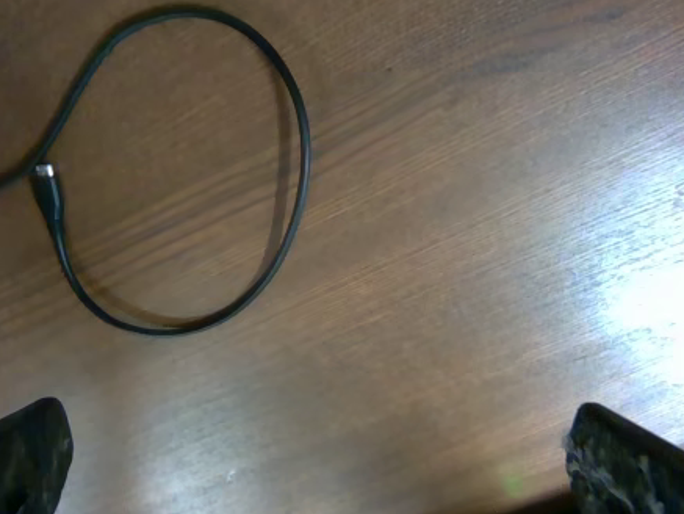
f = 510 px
Estimate the camera's range to pixel (x=583, y=18). Report lengths in cm. Format: JSON
=> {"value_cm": 27.8}
Give me the depth of pixel (x=165, y=301). Report lengths in cm. Format: JSON
=> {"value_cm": 34.5}
Estimate depth: pixel (x=487, y=342). Report lengths in cm. Format: JSON
=> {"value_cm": 35.0}
How far is pixel (x=129, y=79) located from pixel (x=11, y=99)? Report lengths in cm. Format: JSON
=> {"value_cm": 7.7}
